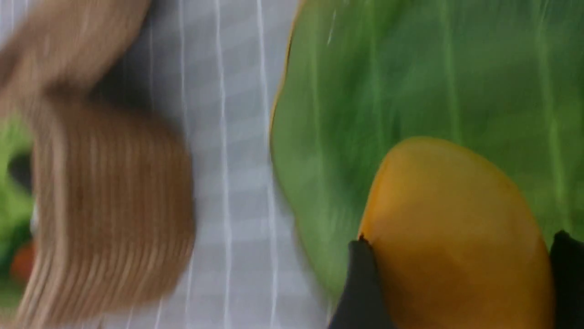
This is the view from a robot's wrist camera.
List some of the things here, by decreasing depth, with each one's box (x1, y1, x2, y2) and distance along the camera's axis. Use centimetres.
brown wicker basket: [0, 96, 194, 329]; 32.3 cm
green leaf-shaped plate: [271, 0, 584, 297]; 23.2 cm

